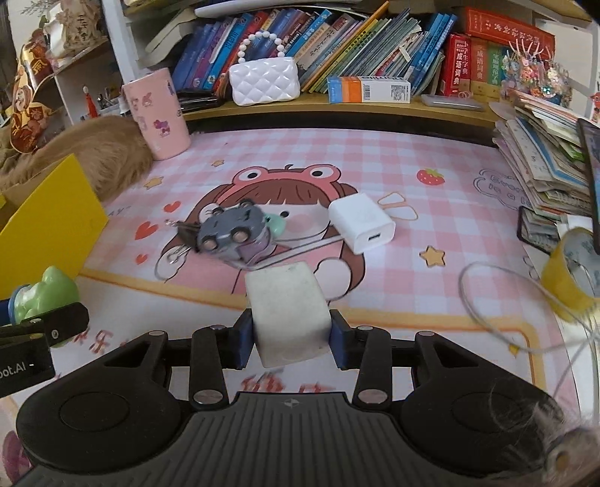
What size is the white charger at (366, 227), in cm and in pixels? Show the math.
Physical span ≈ 5.7 cm
Edges: (343, 197), (380, 245)
Apparent span = √((380 - 343)² + (245 - 197)²) = 61 px
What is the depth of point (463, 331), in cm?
17.6
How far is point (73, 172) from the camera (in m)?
0.268
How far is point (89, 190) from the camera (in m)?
0.300
